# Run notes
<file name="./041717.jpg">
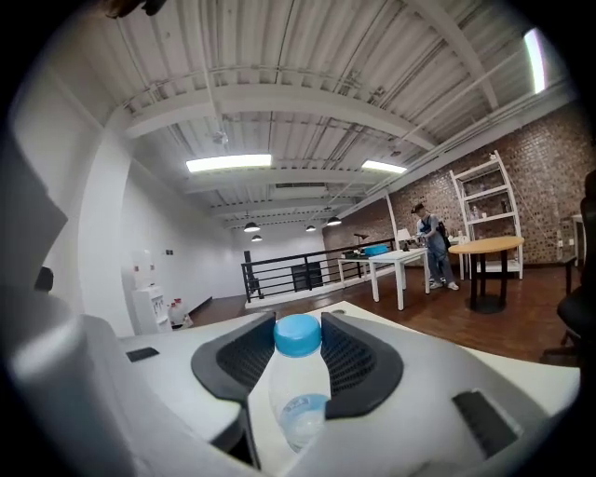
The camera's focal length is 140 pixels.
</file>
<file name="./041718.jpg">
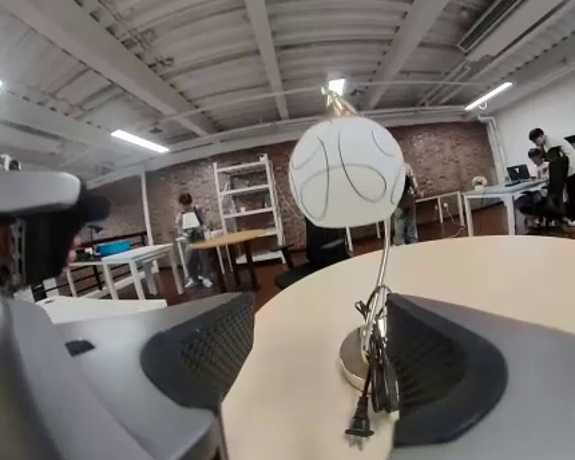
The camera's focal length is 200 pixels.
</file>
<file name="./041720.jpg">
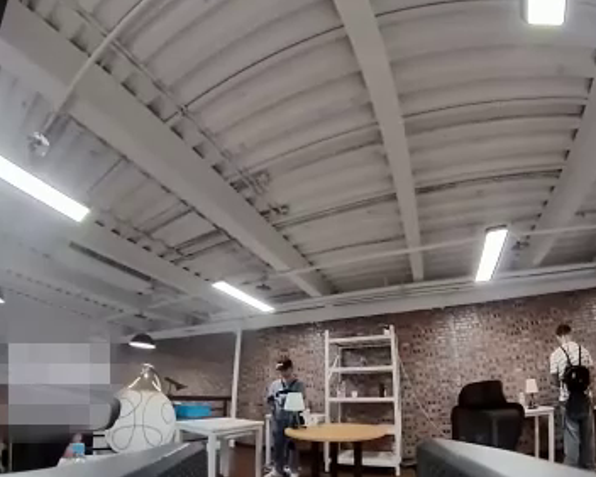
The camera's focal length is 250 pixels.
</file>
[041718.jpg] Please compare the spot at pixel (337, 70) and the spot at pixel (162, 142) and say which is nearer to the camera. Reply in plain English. I'd say the spot at pixel (337, 70).
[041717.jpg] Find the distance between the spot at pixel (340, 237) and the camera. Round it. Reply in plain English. 6.3 meters from the camera.
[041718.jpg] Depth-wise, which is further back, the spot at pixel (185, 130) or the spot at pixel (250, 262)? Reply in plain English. The spot at pixel (185, 130).
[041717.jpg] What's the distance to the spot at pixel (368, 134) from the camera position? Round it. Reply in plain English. 2.2 meters.
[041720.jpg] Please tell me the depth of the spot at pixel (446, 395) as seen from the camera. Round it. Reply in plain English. 2.9 meters, roughly.
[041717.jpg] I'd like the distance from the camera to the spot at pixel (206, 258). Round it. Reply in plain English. Depth: 3.6 meters.
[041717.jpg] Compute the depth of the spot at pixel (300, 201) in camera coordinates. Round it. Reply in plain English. I'd say 5.1 meters.
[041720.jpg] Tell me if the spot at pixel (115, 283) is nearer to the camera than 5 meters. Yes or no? yes
